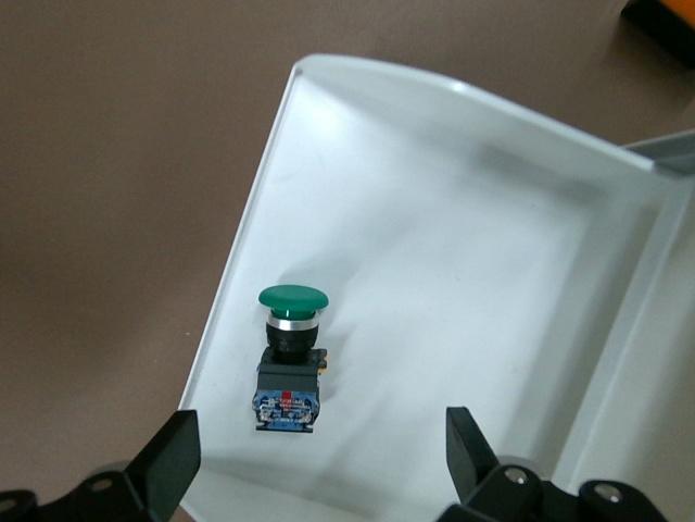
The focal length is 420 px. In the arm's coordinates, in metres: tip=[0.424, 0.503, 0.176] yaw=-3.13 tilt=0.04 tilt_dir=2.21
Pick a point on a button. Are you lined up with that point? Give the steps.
Button: pixel (290, 352)
Spot straight below the gripper: (327, 337)
Offset right in the image ~ -0.019 m
Offset up in the image ~ 0.000 m
Image right, in the arm's axes = (cos(yaw), sin(yaw)) = (cos(-3.13), sin(-3.13)) = (-1.000, -0.012)
Image up, in the arm's axes = (-sin(yaw), cos(yaw)) = (0.012, -1.000)
Move = offset right * image right + offset up * image up = -0.019 * (-1.000, -0.012) + 0.000 * (0.012, -1.000) = (0.019, 0.000) m
New position = tip + move = (0.424, 0.503) + (0.019, 0.000) = (0.443, 0.503) m
Distance to move = sqrt(0.019**2 + 0.000**2) = 0.019 m
Lined up (within 0.02 m)? 0.019 < 0.02, so yes
